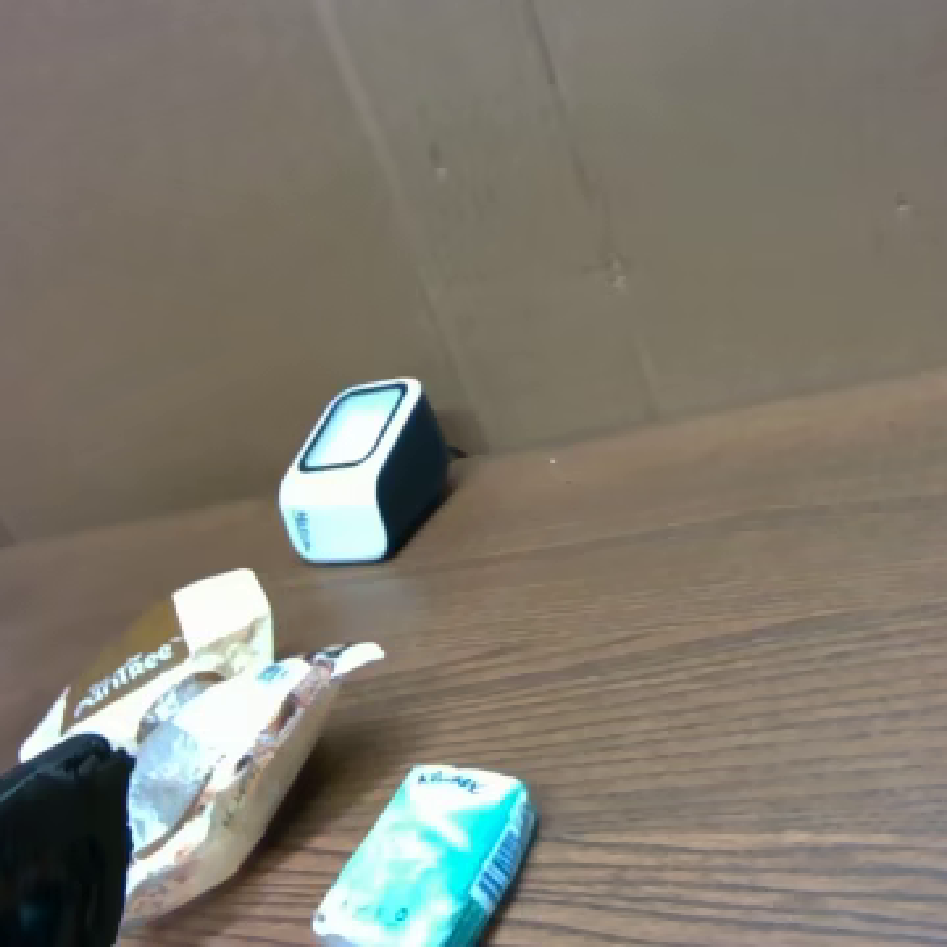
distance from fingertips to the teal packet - 23.3 centimeters
